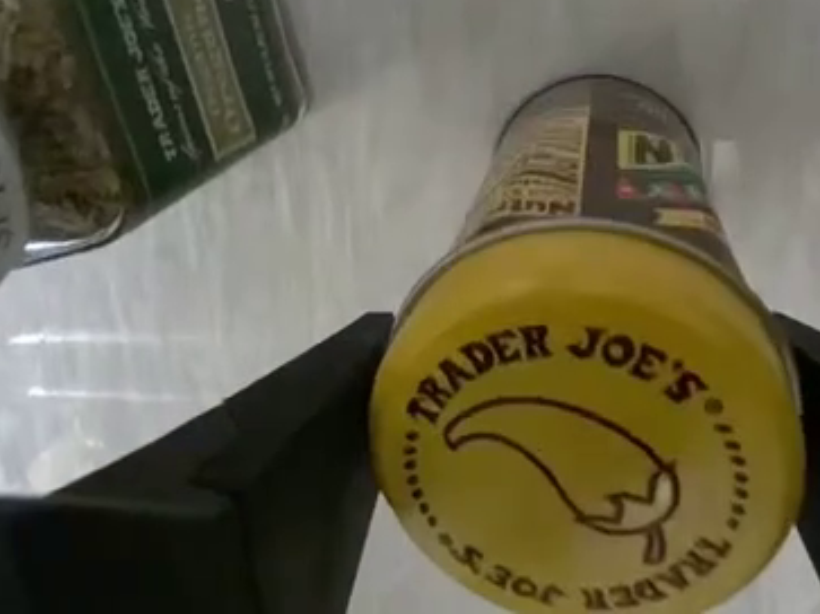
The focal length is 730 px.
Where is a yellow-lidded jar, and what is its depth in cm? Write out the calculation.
Pixel: (588, 432)
Opposite edges: (374, 458), (751, 294)
Apparent span = √((751 - 374)² + (458 - 294)²) = 411 px
Physical span ≈ 4.4 cm
Depth = focal length × physical span / apparent span = 730 × 4.4 / 411 = 7.8 cm
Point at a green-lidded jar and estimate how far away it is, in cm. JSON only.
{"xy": [21, 93], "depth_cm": 9.4}
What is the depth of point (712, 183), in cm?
17.5
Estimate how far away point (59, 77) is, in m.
0.101
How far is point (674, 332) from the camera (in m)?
0.070
